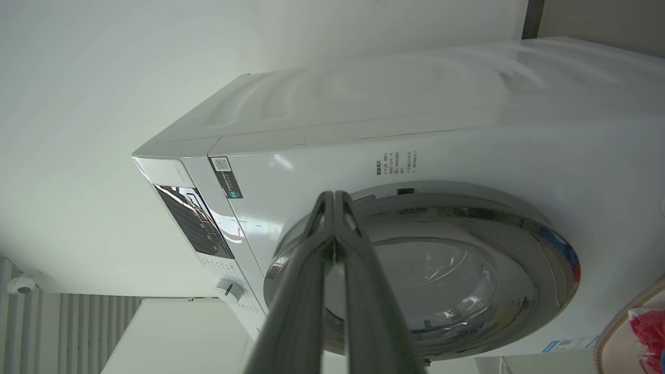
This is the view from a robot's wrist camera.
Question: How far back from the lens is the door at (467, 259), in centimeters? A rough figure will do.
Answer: Somewhere near 46 centimeters.

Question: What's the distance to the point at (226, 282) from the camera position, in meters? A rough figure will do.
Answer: I'd estimate 0.49 meters.

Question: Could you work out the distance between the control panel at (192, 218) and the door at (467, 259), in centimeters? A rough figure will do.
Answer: Around 48 centimeters, point to point.

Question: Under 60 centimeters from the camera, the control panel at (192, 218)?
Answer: Yes

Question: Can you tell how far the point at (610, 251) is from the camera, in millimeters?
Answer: 381 millimeters or so.

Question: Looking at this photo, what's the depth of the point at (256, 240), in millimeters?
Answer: It's about 410 millimeters away.

